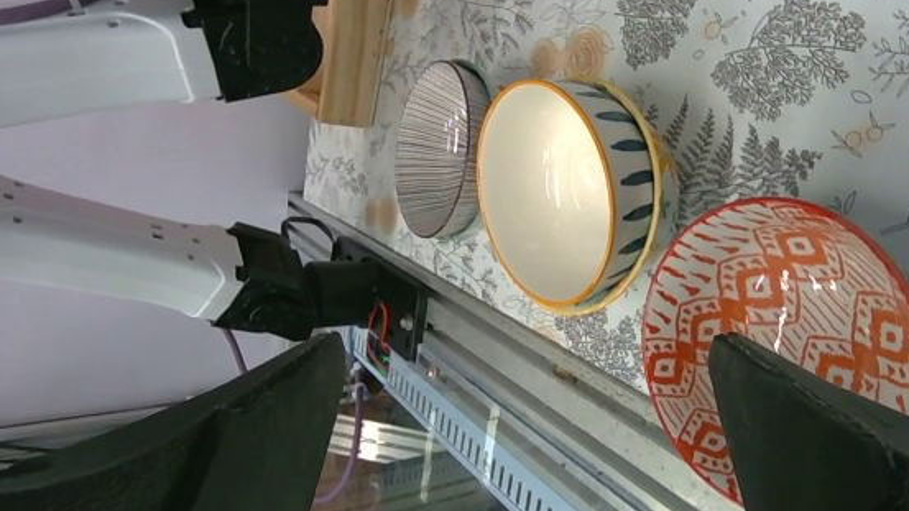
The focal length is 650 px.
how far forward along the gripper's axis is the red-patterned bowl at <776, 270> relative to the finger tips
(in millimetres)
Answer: That'd be 83 mm.
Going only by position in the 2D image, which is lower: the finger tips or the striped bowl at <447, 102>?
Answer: The finger tips are lower in the 2D image.
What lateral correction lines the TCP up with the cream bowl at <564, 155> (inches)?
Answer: I'd say 0.7 in right.
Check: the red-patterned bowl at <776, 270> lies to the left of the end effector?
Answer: Nope
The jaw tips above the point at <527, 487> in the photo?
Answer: Yep.
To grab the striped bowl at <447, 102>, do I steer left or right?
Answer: Left, judging by the image.
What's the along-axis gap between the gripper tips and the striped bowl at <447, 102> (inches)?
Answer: That'd be 10.8 in.
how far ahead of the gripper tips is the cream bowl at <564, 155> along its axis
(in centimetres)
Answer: Roughly 16.9 cm.
